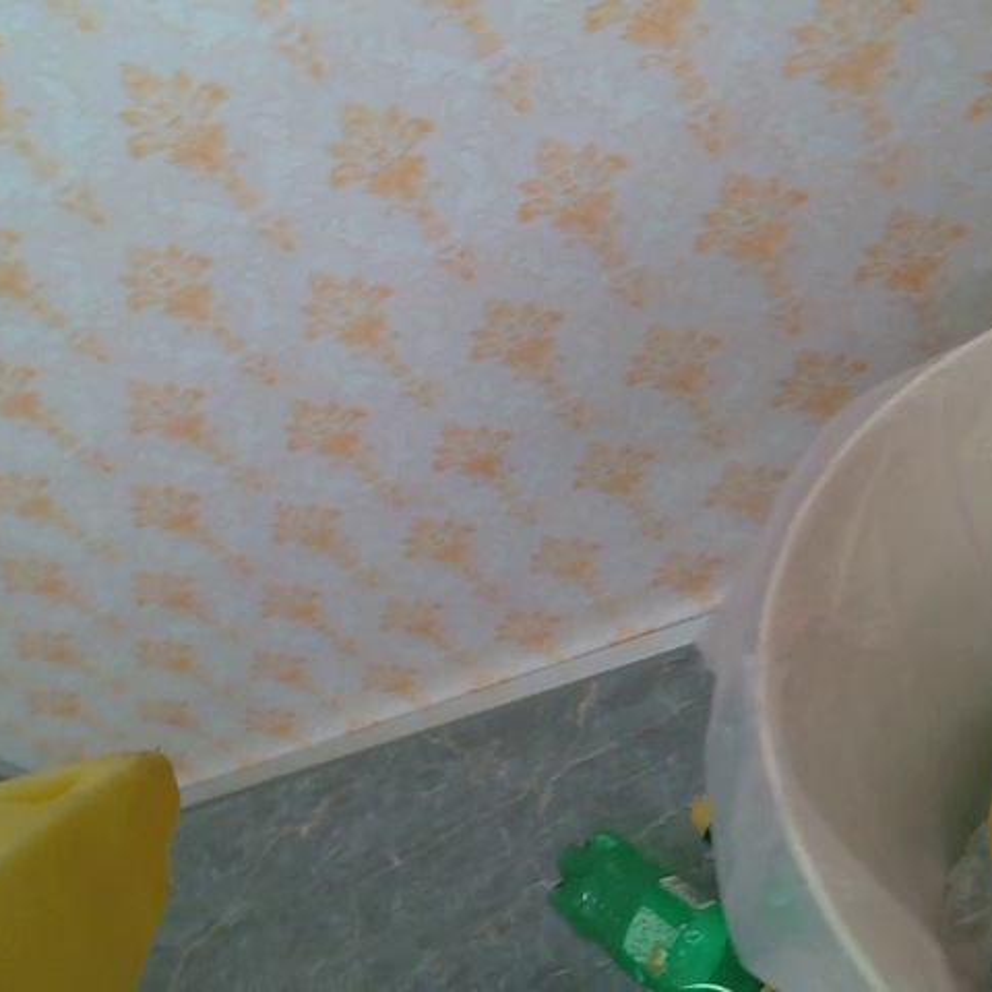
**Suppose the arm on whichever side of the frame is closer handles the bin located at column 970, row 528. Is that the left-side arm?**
No

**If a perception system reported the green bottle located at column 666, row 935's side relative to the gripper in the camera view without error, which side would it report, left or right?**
Right

